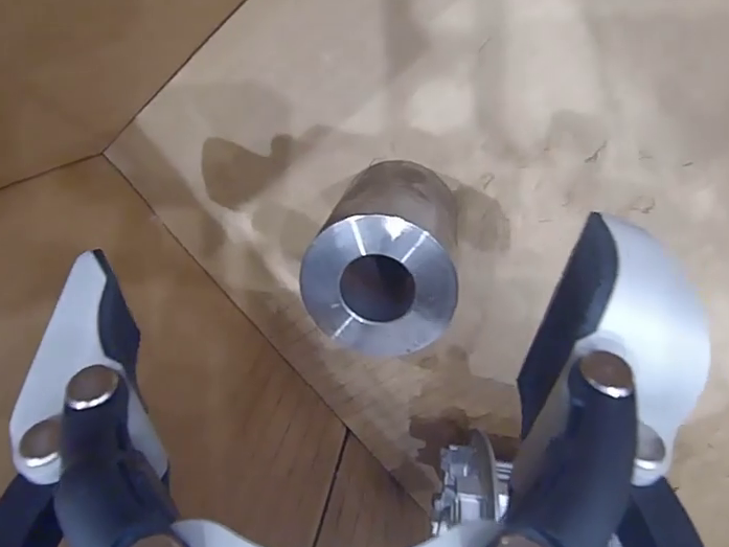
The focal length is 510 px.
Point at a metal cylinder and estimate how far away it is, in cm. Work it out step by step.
Pixel: (381, 286)
Opposite edges: (303, 258), (452, 258)
Size in the image = 452 - 303 = 149 px
Physical size: about 3.6 cm
Depth = focal length * physical size / size in the image = 510 * 3.6 / 149 = 12.3 cm
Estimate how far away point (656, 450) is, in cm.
7.3
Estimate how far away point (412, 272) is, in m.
0.123
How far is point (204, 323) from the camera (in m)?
0.175
